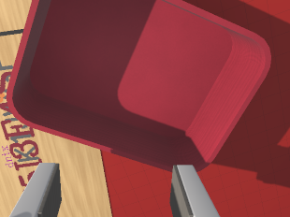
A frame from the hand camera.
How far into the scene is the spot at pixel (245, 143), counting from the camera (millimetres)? 205 millimetres
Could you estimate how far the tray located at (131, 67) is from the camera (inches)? 7 inches
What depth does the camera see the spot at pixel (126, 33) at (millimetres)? 157 millimetres
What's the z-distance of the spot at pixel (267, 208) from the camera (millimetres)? 235 millimetres
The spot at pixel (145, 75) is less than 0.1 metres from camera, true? no
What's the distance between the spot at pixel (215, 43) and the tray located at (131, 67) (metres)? 0.05 metres
